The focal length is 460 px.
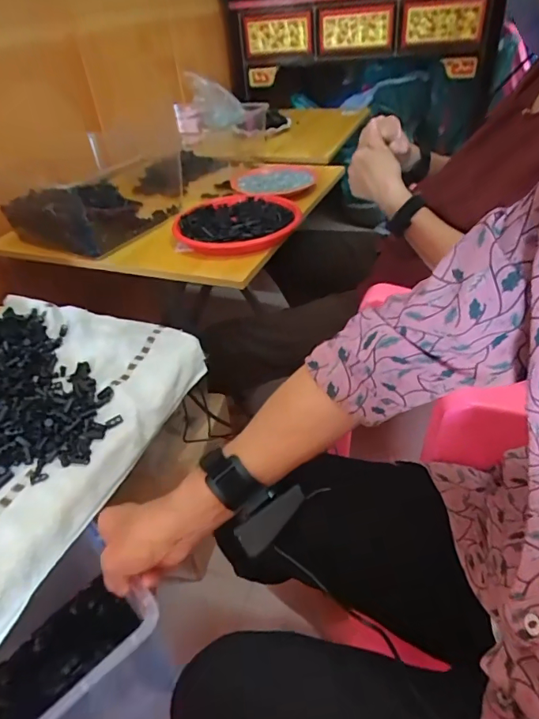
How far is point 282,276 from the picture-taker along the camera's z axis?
1.035 m

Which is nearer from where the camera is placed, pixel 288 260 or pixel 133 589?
pixel 133 589

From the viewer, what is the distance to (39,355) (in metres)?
0.602

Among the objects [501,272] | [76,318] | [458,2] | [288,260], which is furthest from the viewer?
[458,2]

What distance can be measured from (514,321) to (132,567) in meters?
0.356

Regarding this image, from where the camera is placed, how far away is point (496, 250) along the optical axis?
29.1cm

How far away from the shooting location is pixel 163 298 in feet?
3.793

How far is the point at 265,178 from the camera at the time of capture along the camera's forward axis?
1059 millimetres

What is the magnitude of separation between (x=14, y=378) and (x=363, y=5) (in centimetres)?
171.7

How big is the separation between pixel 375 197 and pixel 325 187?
37.4 centimetres

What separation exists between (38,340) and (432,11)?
5.709 feet

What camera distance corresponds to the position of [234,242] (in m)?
0.774

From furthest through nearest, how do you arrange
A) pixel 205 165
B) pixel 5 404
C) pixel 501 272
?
1. pixel 205 165
2. pixel 5 404
3. pixel 501 272

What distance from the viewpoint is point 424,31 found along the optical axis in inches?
63.97

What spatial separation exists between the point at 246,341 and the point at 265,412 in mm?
466

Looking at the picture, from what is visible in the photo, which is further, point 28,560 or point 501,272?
point 28,560

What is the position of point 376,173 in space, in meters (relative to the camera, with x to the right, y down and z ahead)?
(0.162, -0.281, 0.696)

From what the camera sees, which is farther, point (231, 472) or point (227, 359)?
point (227, 359)

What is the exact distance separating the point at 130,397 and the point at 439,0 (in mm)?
1730

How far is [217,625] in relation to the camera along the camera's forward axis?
0.823 m

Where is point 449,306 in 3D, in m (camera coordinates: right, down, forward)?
(0.126, -0.037, 0.323)

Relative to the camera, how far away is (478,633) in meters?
0.470

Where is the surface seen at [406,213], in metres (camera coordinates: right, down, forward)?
(0.201, -0.213, 0.674)
